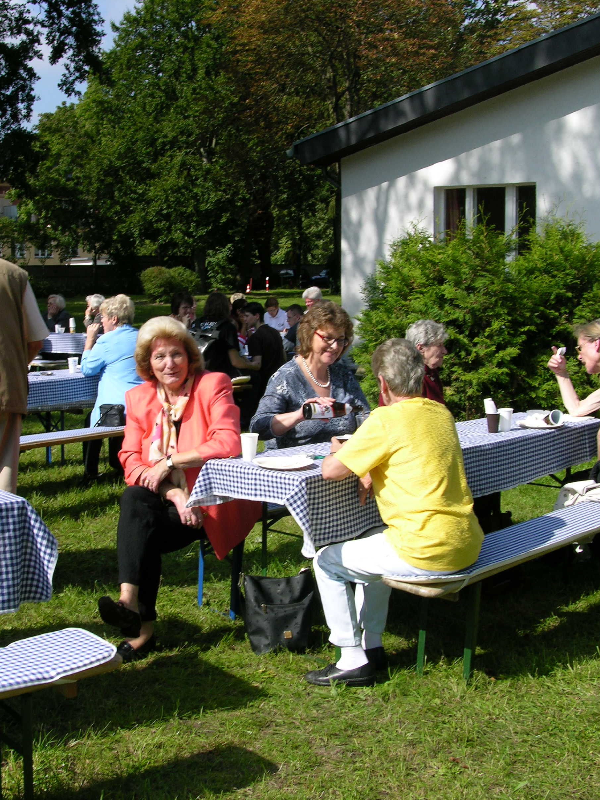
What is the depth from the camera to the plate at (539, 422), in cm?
521.3
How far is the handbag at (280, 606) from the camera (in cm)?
430.2
